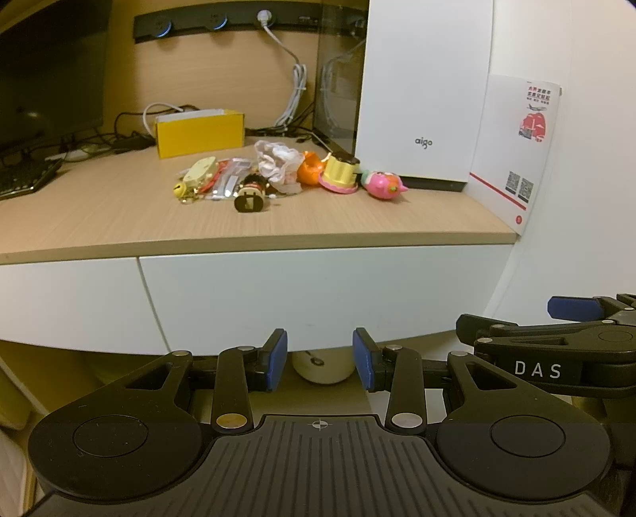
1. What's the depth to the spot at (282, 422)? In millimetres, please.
61
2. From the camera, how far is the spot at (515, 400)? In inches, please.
2.3
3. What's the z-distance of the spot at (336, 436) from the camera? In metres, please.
0.056
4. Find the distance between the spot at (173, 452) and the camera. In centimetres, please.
4.6
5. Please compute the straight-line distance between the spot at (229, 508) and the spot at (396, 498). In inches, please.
1.1
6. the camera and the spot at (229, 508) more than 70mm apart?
No
